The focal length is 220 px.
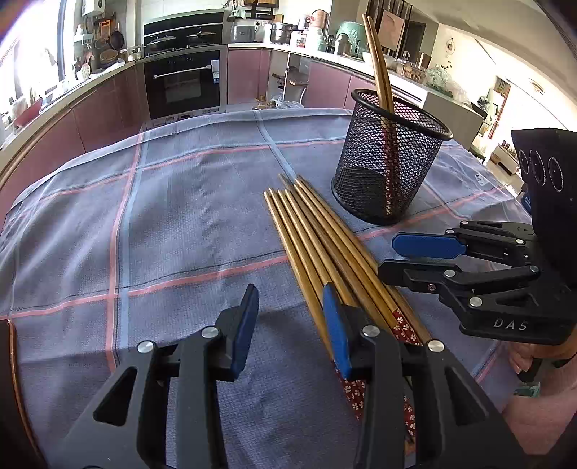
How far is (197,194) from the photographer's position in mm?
182

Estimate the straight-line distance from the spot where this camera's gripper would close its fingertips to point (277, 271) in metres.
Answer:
0.020

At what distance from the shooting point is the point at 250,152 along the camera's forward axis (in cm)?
23.6

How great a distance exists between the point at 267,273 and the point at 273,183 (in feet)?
0.313

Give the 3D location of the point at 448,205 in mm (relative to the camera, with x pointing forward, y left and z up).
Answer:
(223, -193, 34)

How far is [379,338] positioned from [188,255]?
12.9cm

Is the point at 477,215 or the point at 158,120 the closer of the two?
the point at 477,215

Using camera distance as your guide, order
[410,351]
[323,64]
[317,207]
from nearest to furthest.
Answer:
[410,351] → [317,207] → [323,64]

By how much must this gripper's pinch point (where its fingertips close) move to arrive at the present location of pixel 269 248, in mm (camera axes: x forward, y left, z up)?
(27, 15, 24)

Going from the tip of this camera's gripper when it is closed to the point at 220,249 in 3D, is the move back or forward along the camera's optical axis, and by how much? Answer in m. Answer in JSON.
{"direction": "forward", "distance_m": 0.020}

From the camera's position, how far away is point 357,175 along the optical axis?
172mm

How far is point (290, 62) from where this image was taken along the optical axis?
1.305 meters

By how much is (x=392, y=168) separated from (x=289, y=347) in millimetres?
141

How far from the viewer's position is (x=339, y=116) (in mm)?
325

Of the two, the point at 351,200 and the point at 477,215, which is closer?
the point at 351,200

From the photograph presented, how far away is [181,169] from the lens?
0.662ft

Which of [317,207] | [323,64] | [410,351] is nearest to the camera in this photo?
[410,351]

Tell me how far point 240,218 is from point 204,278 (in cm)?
5.8

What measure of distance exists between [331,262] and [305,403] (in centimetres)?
9.5

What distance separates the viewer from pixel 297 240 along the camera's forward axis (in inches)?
6.34

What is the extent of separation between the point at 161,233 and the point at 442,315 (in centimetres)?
22.7

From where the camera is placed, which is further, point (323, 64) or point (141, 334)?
point (323, 64)

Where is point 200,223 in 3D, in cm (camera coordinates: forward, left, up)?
(16.2, 7.0, 0.7)

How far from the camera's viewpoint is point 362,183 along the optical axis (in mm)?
172

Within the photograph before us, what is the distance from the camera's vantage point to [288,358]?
11.0 centimetres

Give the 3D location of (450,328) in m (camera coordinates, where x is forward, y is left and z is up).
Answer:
(0.127, -0.124, -0.073)

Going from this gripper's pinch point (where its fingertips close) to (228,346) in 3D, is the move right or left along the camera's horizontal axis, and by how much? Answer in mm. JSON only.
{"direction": "left", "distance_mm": 23}
